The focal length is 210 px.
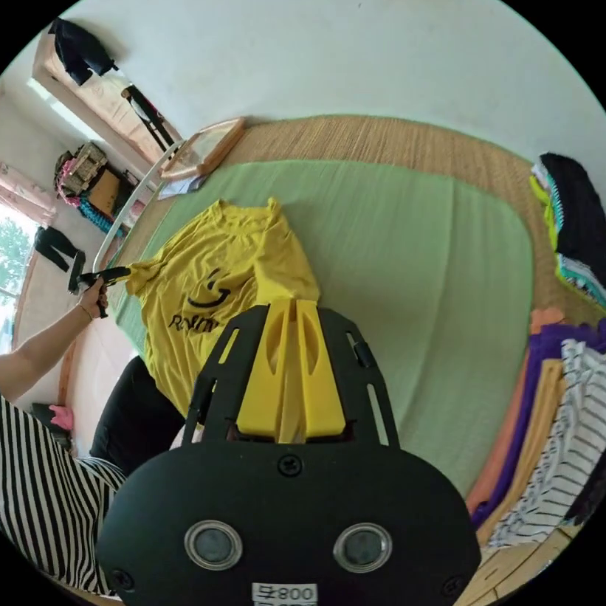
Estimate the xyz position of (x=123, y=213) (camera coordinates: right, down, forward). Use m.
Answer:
(-0.859, -0.436, 0.704)

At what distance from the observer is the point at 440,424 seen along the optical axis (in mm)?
256

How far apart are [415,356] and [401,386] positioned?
5.3cm

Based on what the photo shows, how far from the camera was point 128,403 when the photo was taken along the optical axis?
373 mm

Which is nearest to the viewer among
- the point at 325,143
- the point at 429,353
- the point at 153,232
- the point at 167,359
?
the point at 429,353

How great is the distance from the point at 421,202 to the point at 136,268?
0.769 metres

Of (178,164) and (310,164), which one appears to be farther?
(178,164)

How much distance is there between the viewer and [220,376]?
7.1cm

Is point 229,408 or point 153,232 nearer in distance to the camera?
point 229,408

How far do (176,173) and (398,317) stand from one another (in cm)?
94.2

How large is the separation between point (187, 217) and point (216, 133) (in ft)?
1.505

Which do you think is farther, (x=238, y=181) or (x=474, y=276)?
(x=238, y=181)

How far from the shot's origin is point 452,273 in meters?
0.315

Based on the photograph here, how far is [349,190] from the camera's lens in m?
0.433

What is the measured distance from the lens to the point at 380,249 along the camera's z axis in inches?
14.61

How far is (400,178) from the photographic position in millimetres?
403

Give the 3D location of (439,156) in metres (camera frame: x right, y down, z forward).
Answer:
(0.363, -0.382, 0.390)

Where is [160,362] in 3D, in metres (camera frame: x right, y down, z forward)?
(-0.330, 0.138, 0.398)

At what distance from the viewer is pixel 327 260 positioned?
39.7 cm

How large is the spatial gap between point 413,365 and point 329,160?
53.2 cm

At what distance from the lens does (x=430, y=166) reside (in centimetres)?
39.0

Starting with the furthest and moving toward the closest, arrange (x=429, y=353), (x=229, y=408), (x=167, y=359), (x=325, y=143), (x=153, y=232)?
(x=153, y=232) → (x=325, y=143) → (x=167, y=359) → (x=429, y=353) → (x=229, y=408)

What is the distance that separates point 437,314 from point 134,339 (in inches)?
30.82
